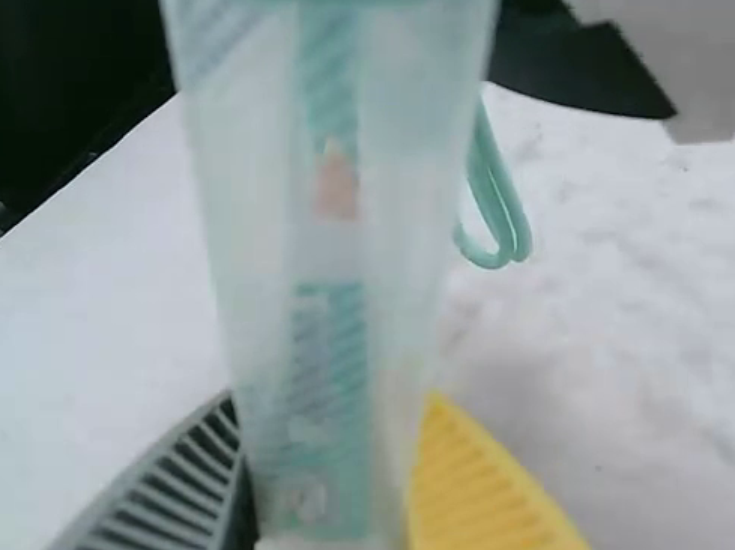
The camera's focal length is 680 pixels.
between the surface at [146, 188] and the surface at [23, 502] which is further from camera The surface at [146, 188].
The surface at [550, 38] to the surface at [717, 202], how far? 18.6 centimeters.
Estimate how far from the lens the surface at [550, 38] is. 10.5 centimeters.
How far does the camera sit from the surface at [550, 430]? 23.3 centimeters.
